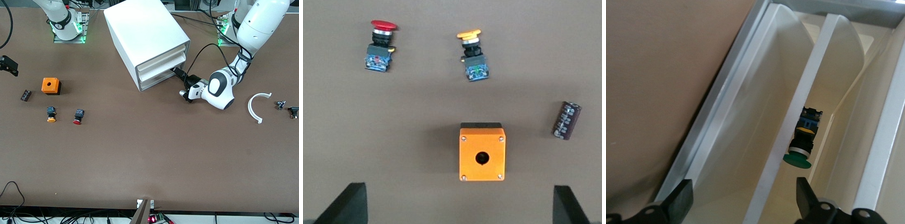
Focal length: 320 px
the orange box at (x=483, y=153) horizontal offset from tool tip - right by 13 mm
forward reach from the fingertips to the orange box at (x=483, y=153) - 343 mm
